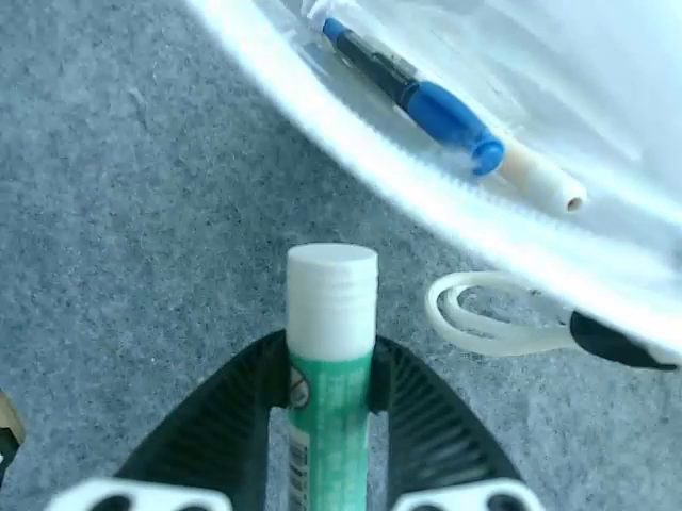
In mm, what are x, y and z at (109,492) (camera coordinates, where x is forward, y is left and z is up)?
(68, 35, -34)

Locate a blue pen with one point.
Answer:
(409, 84)

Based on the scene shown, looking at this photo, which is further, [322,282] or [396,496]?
[322,282]

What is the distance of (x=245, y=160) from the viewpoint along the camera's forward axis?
0.239 meters

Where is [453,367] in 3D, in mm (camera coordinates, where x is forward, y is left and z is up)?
(234, -49, -54)

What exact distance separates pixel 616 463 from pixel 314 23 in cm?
27.2

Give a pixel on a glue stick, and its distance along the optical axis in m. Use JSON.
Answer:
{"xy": [333, 309], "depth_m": 0.102}

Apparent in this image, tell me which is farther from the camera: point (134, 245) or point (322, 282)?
point (134, 245)

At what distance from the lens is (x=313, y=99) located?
0.818 feet

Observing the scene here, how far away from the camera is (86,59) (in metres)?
0.239

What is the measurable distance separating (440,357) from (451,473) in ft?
0.514

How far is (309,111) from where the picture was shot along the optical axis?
248mm

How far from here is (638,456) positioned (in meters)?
0.238

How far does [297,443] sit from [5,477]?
0.562 feet

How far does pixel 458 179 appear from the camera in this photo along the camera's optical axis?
251 mm

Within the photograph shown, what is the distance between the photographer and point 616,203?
261 mm

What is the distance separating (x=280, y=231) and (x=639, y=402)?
0.200 metres

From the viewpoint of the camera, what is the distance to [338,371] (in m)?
0.105

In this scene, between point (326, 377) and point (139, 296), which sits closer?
point (326, 377)
